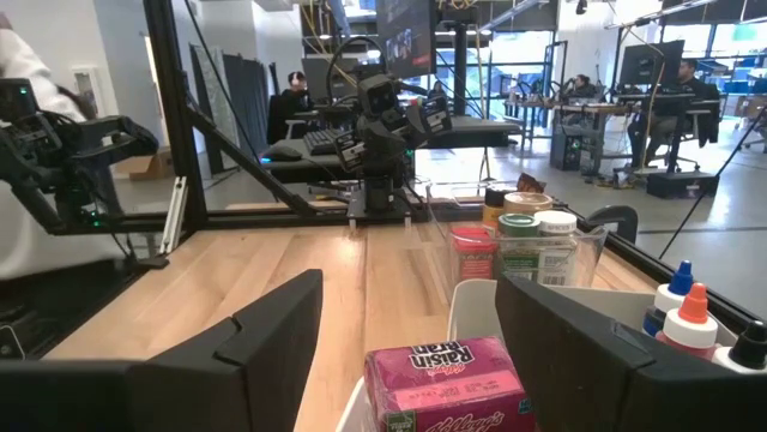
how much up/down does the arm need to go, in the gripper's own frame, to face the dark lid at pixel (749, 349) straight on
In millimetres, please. down 107
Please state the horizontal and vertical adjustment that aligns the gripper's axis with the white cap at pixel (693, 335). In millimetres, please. right 192, then down 103
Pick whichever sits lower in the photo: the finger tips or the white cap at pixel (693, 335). The white cap at pixel (693, 335)
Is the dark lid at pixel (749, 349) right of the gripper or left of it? right
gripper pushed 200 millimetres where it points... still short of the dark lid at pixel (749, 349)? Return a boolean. False
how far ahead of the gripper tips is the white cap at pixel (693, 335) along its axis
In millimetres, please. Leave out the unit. 112
